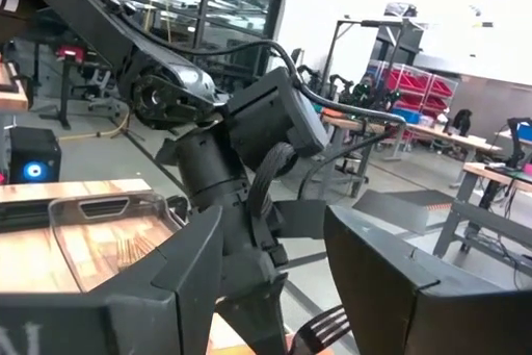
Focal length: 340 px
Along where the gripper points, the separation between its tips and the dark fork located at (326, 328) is 4.4 inches.
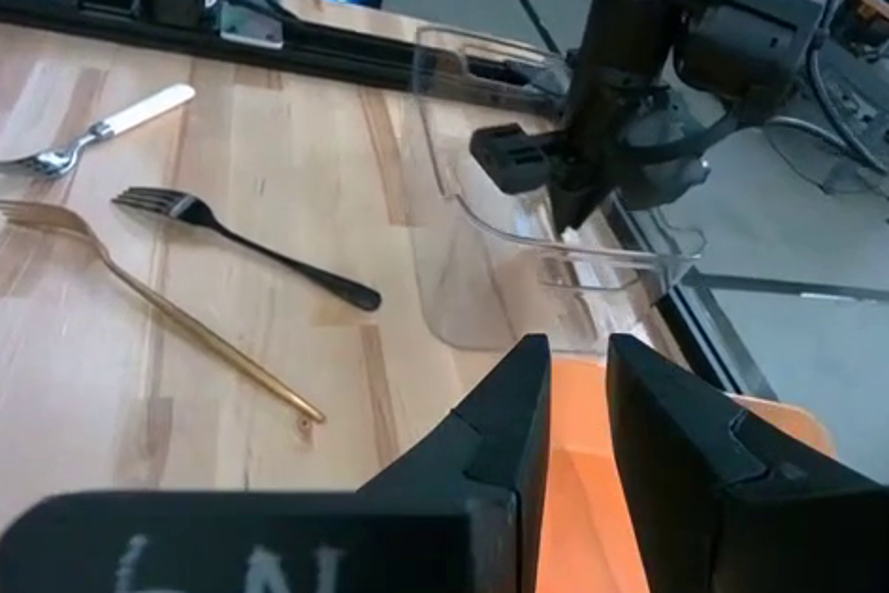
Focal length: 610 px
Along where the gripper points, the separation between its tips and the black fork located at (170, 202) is 11.1 inches.
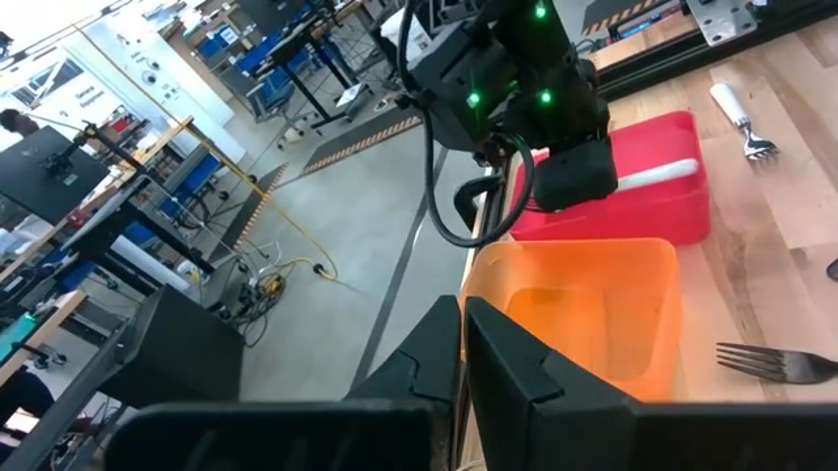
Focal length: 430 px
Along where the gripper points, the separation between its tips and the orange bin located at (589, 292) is 10.8 inches.
